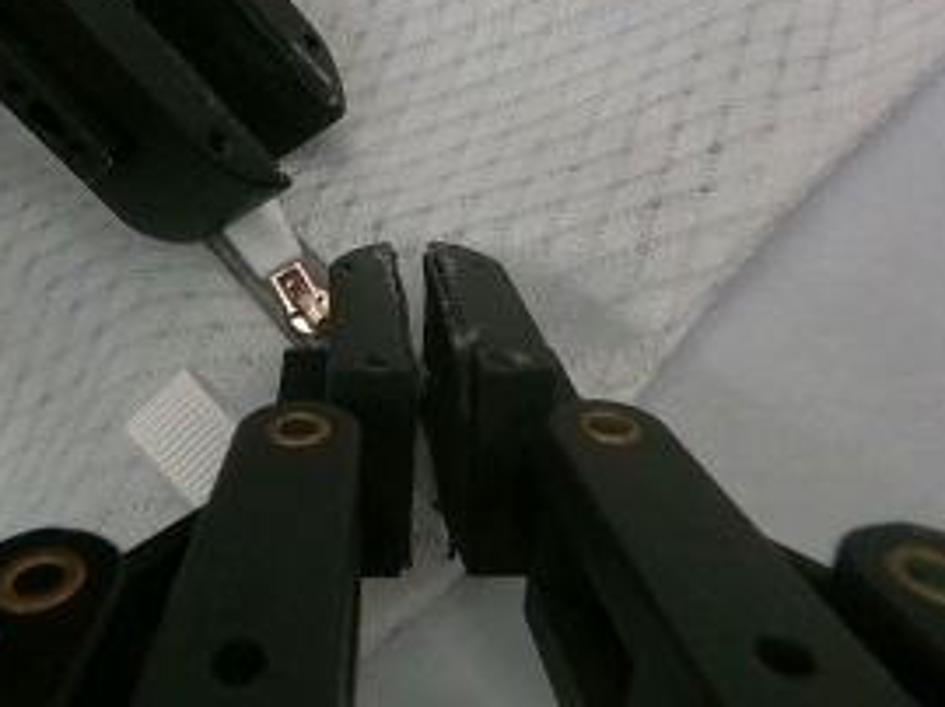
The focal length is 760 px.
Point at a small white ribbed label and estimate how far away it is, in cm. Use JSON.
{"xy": [183, 428], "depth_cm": 10.3}
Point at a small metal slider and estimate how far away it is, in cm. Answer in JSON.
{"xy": [302, 292], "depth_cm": 11.7}
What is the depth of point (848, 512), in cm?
9.5
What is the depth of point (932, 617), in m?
0.049
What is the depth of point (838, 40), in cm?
12.3
